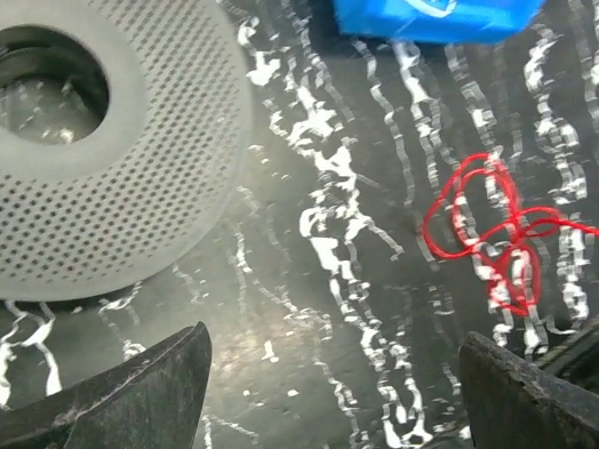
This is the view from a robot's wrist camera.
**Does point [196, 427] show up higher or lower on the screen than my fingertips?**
Lower.

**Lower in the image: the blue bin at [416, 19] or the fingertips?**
The fingertips.

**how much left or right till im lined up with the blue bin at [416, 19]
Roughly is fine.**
Right 6 centimeters.

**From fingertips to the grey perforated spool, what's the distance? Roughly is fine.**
17 centimeters.

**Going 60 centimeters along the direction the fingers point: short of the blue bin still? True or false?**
False.

